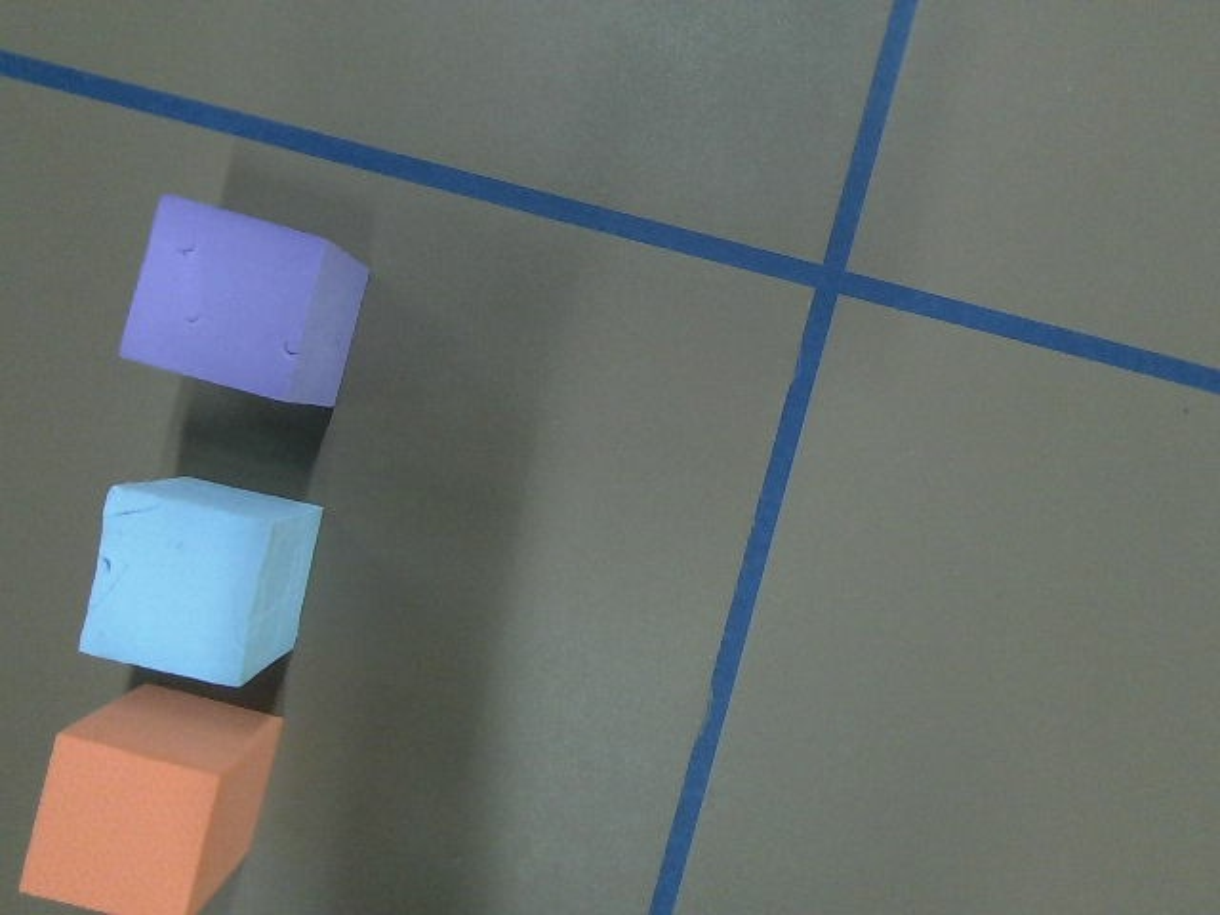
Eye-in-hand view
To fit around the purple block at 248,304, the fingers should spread 3in.
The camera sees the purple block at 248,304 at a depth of 12in.
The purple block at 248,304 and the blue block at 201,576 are 4in apart.
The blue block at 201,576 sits 12in from the camera.
